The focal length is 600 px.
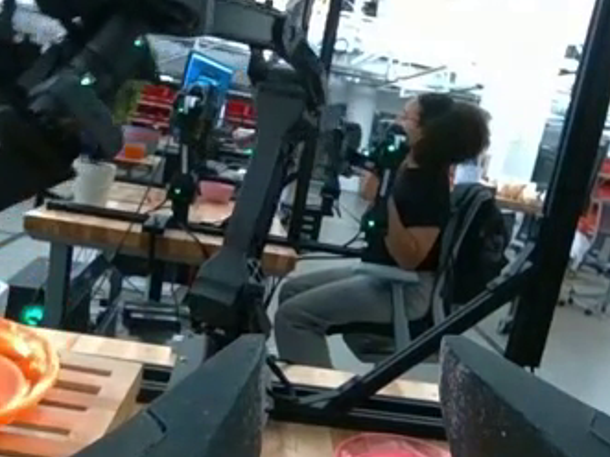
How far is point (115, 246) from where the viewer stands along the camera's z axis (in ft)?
5.460

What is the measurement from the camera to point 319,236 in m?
2.376

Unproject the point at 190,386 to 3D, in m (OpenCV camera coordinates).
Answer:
(-0.015, 0.021, 0.080)

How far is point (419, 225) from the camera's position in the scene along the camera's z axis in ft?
6.942

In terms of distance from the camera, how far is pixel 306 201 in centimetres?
229.6

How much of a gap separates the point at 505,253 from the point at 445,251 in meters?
0.266

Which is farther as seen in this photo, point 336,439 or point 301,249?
point 301,249

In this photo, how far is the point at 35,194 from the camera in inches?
15.24

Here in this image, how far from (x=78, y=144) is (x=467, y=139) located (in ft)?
5.953

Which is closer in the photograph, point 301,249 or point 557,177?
point 557,177

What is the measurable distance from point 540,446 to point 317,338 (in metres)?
2.130

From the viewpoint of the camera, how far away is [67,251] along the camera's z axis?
172.5 cm

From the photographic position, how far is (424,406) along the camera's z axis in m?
0.775

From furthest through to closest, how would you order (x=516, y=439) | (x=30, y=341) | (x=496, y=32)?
(x=496, y=32) → (x=30, y=341) → (x=516, y=439)

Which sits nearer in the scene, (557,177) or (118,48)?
(118,48)

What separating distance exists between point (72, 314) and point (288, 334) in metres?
0.740

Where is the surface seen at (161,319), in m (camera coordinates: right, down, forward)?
(-0.606, 0.385, 2.499)

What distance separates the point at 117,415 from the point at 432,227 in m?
1.872

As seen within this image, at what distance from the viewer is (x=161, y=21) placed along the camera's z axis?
47.8 cm

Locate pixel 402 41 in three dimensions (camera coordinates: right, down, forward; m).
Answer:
(0.778, -1.489, 4.835)

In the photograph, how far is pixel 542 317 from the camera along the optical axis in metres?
0.708

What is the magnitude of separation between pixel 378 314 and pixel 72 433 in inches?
74.13

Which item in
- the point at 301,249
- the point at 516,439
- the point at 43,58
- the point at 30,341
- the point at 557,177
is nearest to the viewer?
the point at 516,439
